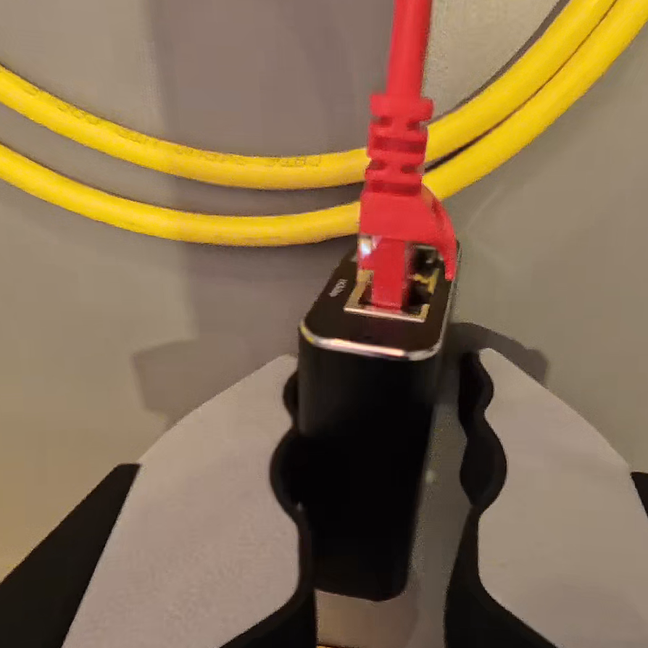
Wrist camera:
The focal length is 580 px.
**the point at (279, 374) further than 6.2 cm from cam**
yes

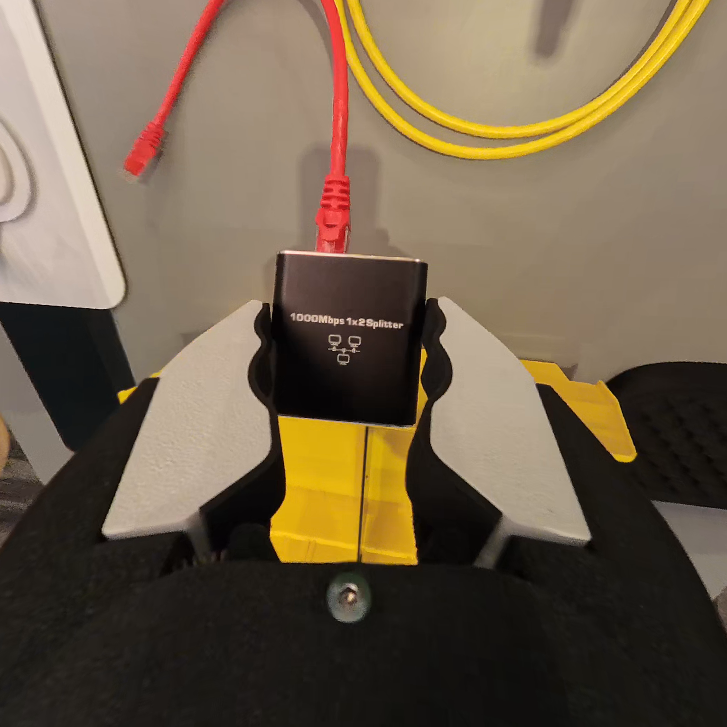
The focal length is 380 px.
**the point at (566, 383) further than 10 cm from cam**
yes

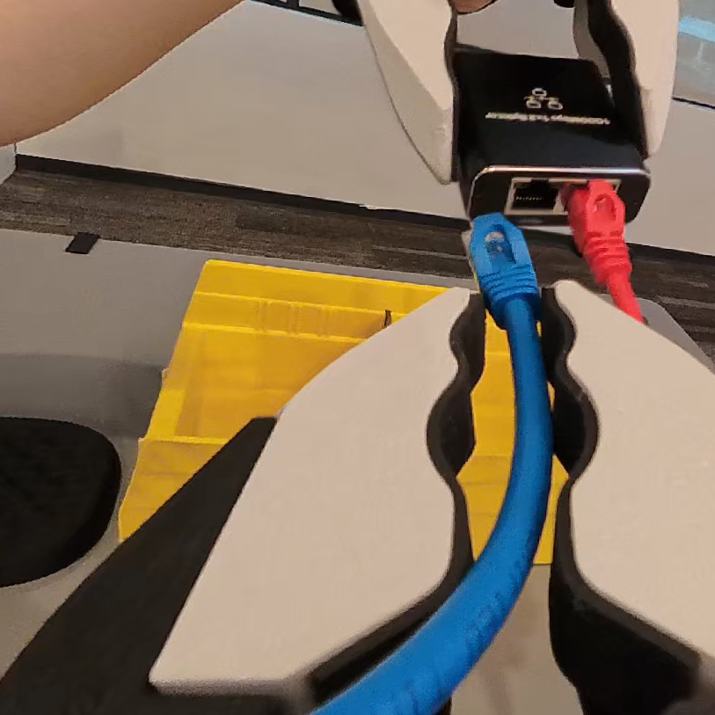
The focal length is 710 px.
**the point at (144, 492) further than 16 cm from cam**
yes

